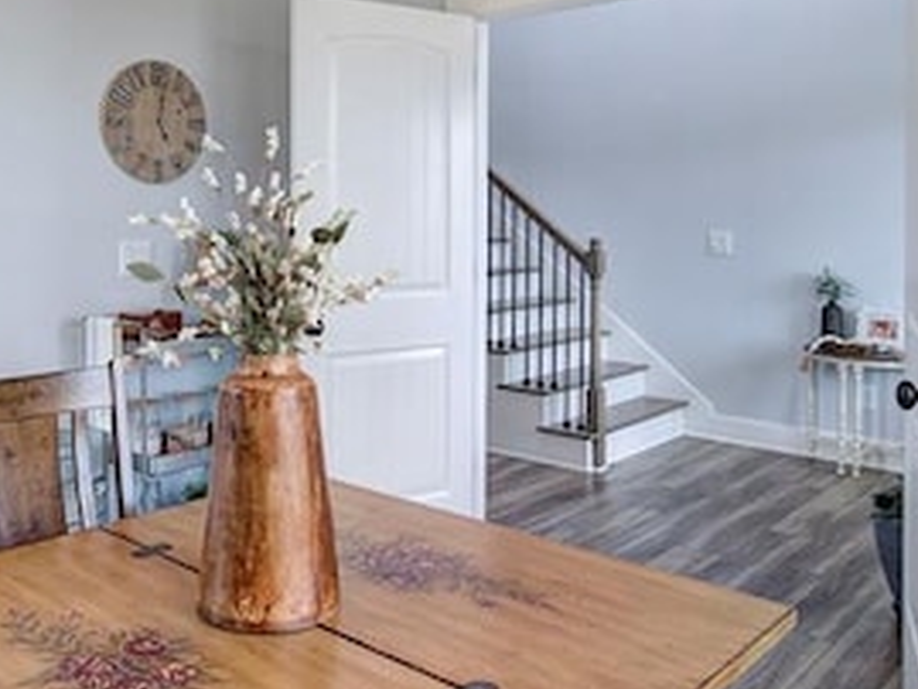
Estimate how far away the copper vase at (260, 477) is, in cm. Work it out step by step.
Edge pixels: (272, 354), (272, 634)
True span ~ 39.1 cm
Span in the image = 634 - 354 = 280 px
Focal length ~ 940 px
Distance from the camera = focal length * true span / span in the image = 940 * 39.1 / 280 = 131.3 cm
